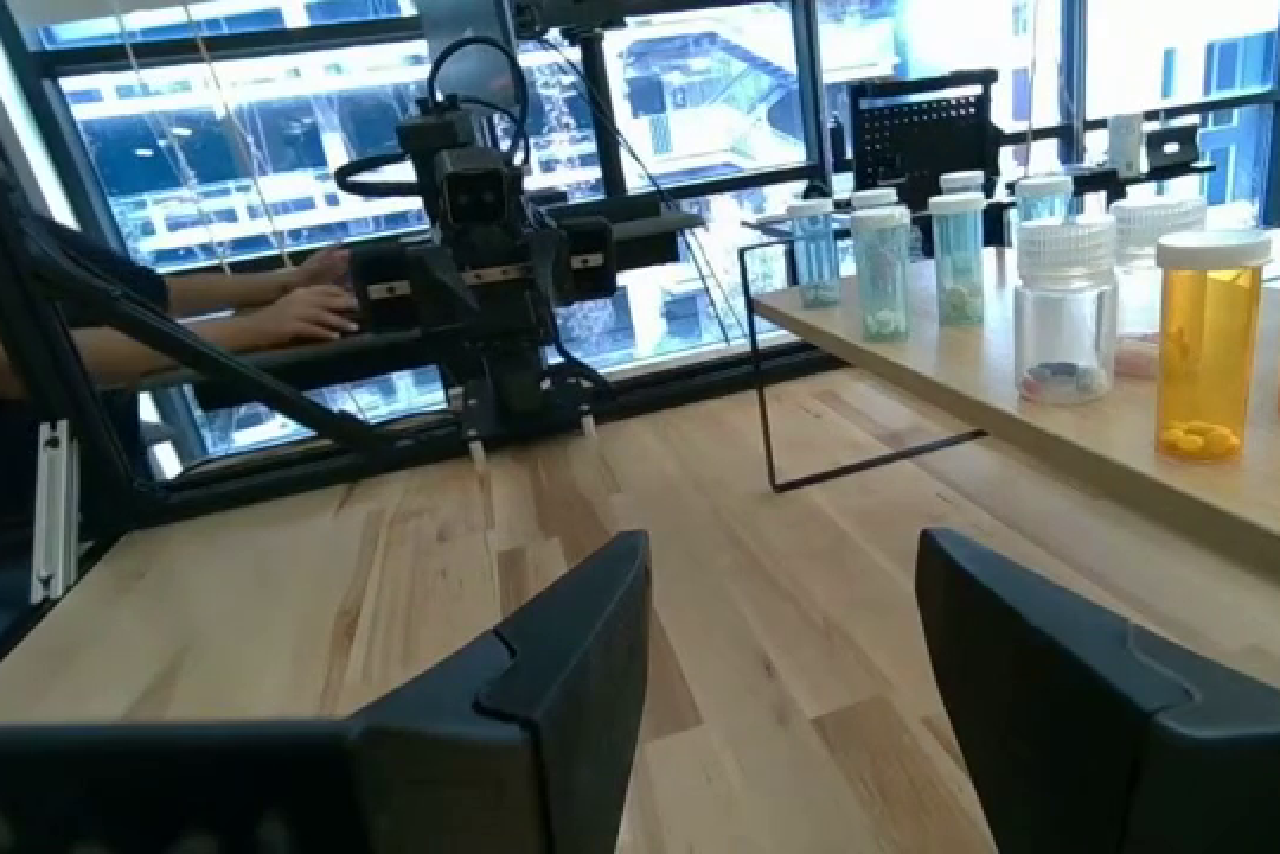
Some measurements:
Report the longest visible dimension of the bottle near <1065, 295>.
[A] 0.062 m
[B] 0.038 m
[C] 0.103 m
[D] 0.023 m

[A]

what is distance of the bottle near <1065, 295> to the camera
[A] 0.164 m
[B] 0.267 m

[B]

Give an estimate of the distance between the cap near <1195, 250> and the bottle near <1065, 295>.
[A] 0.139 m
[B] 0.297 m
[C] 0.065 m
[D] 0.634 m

[C]

